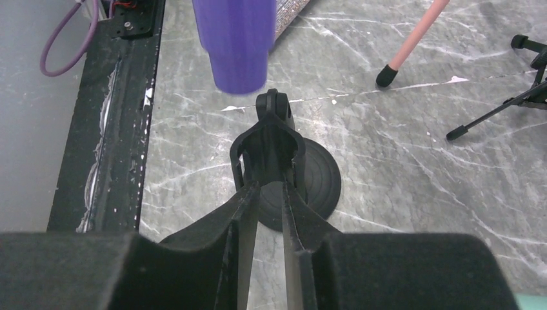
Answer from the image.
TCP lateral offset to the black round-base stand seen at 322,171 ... 5.6 centimeters right
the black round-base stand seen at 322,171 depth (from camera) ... 32.4 centimeters
